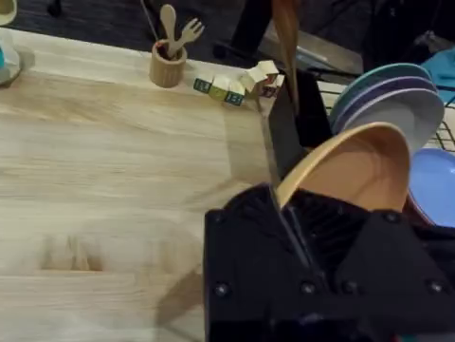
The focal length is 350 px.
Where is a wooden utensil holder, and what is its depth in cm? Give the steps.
Location: (166, 69)
Edges: (151, 60), (183, 68)
Size in pixels = sqrt((183 - 151)^2 + (68 - 60)^2) = 33 px
Actual size: about 5.6 cm
Depth = focal length * actual size / size in pixels = 350 * 5.6 / 33 = 59.4 cm
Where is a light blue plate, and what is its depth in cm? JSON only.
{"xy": [450, 195], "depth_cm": 62.6}
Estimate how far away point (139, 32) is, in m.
1.94
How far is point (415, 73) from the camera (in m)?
0.53
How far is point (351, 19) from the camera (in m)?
2.47
